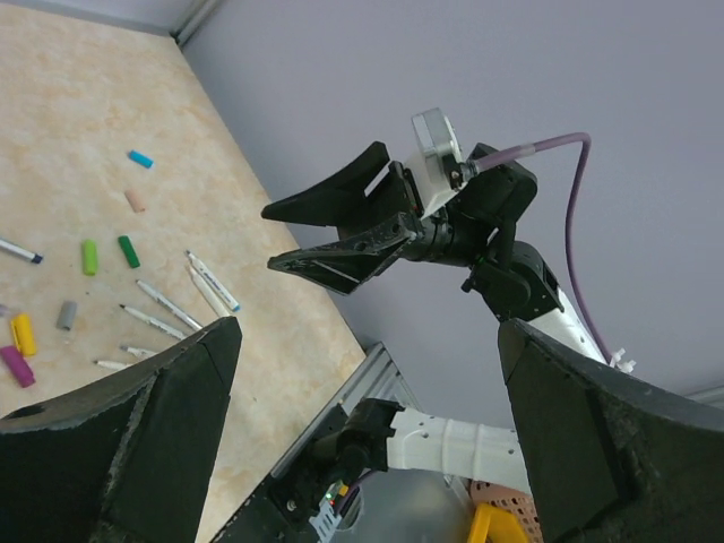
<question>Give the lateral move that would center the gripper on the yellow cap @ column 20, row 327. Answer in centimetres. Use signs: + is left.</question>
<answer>33.6</answer>
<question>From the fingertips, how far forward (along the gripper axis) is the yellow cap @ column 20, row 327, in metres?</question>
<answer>0.145</answer>
